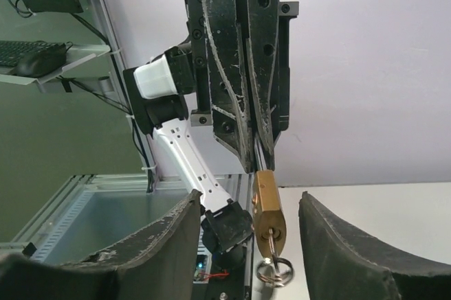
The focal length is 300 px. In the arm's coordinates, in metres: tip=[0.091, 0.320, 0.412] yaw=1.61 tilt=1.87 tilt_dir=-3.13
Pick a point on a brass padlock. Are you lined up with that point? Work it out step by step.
Brass padlock: pixel (267, 209)
Going straight down, the gripper lands: below the image
Gap right in the image ≈ 0.008 m
Gap up in the image ≈ -0.027 m, after correcting for the viewing angle (in raw pixels, the point is above the landing spot)
Image right, in the arm's axes = (cos(yaw), sin(yaw)) = (cos(1.61), sin(1.61)) = (-0.039, 0.999)
Image up, in the arm's axes = (-sin(yaw), cos(yaw)) = (-0.999, -0.039)
Move = gap right × image right + gap up × image up = 0.008 × (-0.039, 0.999) + (-0.027) × (-0.999, -0.039) = (0.027, 0.009) m
New position = tip + move = (0.091, 0.320) + (0.027, 0.009) = (0.118, 0.329) m
Length of the move = √(0.027² + 0.009²) = 0.028 m
Lined up (within 0.02 m)? 0.028 ≥ 0.02, so no
